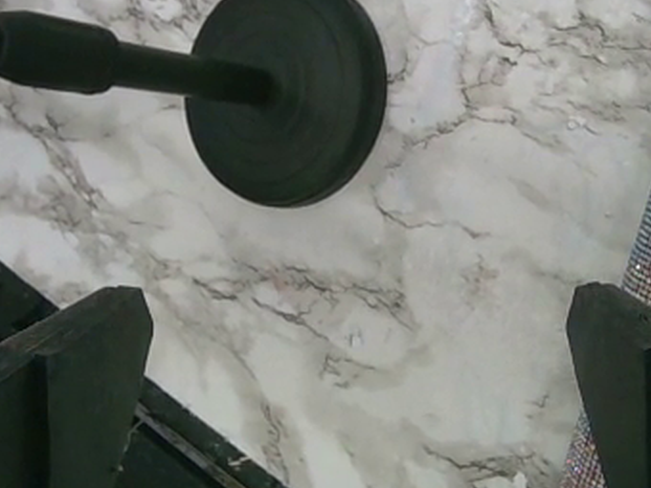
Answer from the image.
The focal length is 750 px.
Seen in this image, does the gripper lie left or right of the black joint? Answer: right
Does a forward move of 20 cm take the gripper's fingertips past the black joint? Yes or no? Answer: yes
